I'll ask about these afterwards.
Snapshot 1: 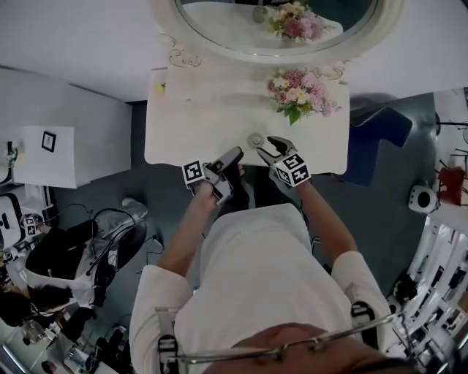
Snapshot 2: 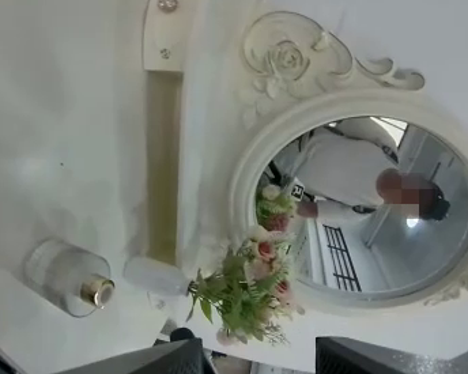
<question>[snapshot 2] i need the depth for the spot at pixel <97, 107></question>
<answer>around 220 mm</answer>
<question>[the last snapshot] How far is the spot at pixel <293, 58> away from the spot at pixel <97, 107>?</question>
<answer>around 274 mm</answer>
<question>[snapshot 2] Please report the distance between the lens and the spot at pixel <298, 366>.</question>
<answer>around 671 mm</answer>
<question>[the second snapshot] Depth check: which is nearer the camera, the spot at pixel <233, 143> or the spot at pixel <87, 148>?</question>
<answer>the spot at pixel <87, 148></answer>
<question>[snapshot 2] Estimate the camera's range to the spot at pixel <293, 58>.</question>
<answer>around 300 mm</answer>
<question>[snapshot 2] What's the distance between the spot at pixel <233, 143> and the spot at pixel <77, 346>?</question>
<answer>around 418 mm</answer>
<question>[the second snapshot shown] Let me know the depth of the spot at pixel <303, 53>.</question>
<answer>around 294 mm</answer>
